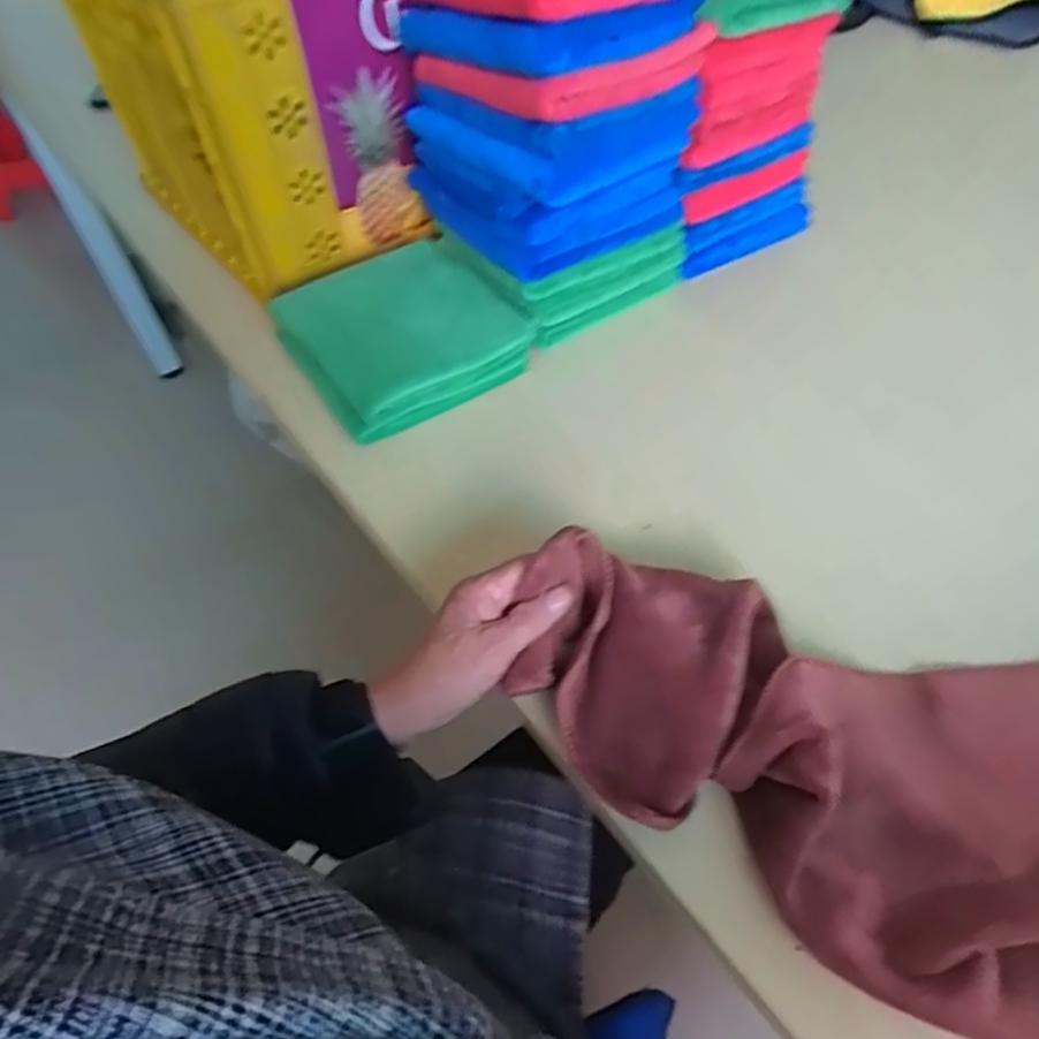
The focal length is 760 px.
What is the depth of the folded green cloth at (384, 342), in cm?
64.3
